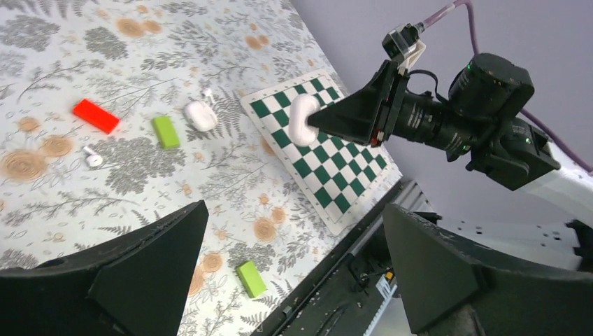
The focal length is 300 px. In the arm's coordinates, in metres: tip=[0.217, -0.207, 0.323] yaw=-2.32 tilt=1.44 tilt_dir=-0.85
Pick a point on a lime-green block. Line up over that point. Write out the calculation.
Lime-green block: pixel (161, 122)
Spot straight below the gripper: (145, 290)
Offset right in the picture: about -0.039 m, ignoring height (the point only appears right of the landing spot because of the viewpoint)
Offset up in the picture: about 0.237 m
Picture right, in the arm's axes = (cos(yaw), sin(yaw)) = (cos(-2.32), sin(-2.32)) = (-0.681, -0.732)
Picture up, in the arm's axes = (-sin(yaw), cos(yaw)) = (0.732, -0.681)
Move = offset right * picture right + offset up * picture up = -0.039 * (-0.681, -0.732) + 0.237 * (0.732, -0.681) = (0.200, -0.133) m
New position = tip + move = (0.217, -0.207) + (0.200, -0.133) = (0.417, -0.340) m
Distance to move = sqrt(0.200^2 + (-0.133)^2) = 0.240 m
Lined up before the move (within 0.02 m)? 0.240 >= 0.02, so no
